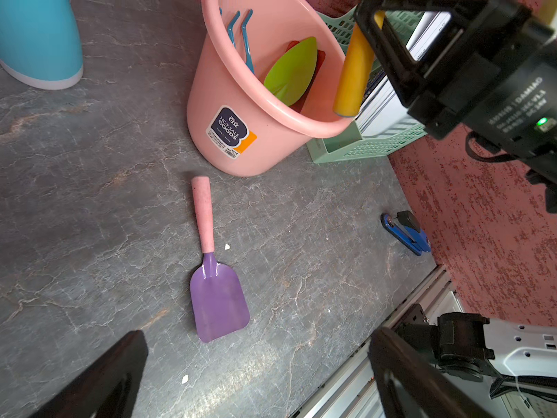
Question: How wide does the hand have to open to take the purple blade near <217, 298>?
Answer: It's about 6.8cm across.

